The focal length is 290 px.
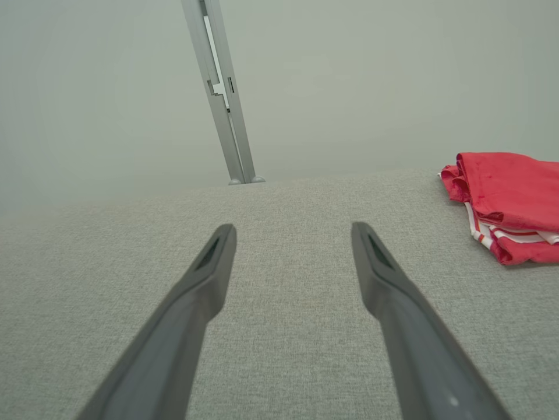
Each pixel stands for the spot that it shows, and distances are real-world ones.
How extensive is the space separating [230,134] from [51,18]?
19.16 inches

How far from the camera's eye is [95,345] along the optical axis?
0.766 feet

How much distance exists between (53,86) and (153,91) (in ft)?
0.88

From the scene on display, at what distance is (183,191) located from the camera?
476 mm

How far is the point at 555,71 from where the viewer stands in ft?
2.01

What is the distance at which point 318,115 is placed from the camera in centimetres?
70.9

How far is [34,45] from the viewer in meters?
0.68

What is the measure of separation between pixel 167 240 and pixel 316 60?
1.736 feet

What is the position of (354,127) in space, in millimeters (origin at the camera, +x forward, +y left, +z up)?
(716, -189, 206)

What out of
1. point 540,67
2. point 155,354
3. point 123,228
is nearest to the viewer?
point 155,354

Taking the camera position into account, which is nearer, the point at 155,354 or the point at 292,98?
the point at 155,354

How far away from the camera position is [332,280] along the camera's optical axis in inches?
9.84

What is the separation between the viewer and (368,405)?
0.17 metres

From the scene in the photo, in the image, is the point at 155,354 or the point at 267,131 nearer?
the point at 155,354

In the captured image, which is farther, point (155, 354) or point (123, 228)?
point (123, 228)

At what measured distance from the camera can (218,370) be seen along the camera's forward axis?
0.657 ft

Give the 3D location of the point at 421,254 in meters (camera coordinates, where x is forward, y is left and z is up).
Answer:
(0.263, -0.131, -0.041)

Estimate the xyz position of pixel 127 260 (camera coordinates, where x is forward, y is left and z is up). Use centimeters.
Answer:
(32.2, 17.0, -5.6)

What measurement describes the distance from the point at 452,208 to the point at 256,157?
0.55 m

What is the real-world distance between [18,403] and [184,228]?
21.2 cm

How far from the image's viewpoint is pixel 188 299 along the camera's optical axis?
0.07m

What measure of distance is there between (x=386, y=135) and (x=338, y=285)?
0.58m

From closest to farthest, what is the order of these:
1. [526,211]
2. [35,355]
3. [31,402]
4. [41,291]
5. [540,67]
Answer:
[31,402] < [35,355] < [526,211] < [41,291] < [540,67]
